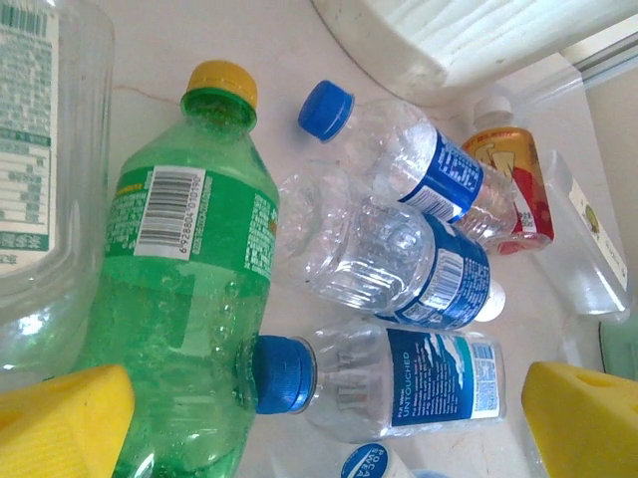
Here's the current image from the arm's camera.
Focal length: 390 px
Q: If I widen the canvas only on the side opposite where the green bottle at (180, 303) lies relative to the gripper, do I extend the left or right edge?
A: right
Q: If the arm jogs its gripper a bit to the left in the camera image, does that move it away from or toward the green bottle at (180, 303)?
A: toward
